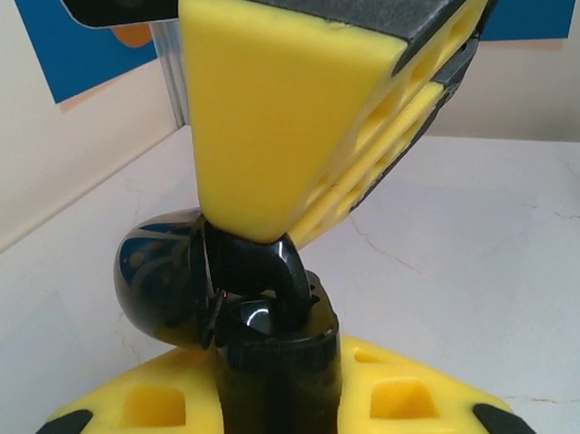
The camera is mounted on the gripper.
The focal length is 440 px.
Question: What's the camera depth reading for point (276, 267)? No need to be exact. Use a full sentence.
Answer: From the lens, point (276, 267) is about 0.07 m away.

Question: what is distance of point (105, 116) to the camera
No need to be exact. Use a full sentence.
Answer: Point (105, 116) appears at a camera distance of 0.71 m.

Question: How far back from the lens is point (7, 187)? No need to be exact. Use a full sentence.
Answer: The distance from the camera to point (7, 187) comes out to 0.56 m.

